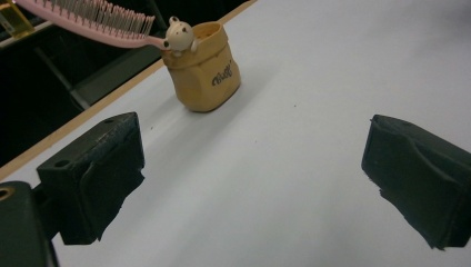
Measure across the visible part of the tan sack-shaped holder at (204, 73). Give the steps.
Real size ≈ 7.1 cm
Edges: (172, 79), (231, 57)
Size in pixels = √((231 - 172)² + (79 - 57)²) = 63 px
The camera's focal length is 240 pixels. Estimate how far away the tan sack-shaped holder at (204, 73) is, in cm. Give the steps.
Distance from the camera = focal length × real size / size in pixels = 240 × 7.1 / 63 = 27.0 cm
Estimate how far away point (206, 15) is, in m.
2.448
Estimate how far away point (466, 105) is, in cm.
19.0
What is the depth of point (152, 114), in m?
0.331
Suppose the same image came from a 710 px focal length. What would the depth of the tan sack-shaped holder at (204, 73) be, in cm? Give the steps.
Distance from the camera = focal length × real size / size in pixels = 710 × 7.1 / 63 = 80.0 cm
